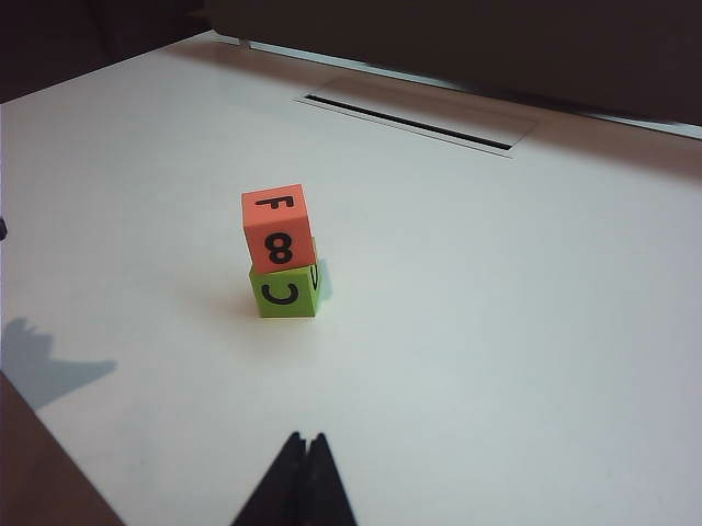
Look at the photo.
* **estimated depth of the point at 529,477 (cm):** 31.6
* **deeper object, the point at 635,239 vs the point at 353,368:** point at 635,239
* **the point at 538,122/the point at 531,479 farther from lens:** point at 538,122
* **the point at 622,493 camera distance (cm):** 30.3
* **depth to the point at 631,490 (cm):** 30.4
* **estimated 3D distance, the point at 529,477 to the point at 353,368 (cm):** 14.5
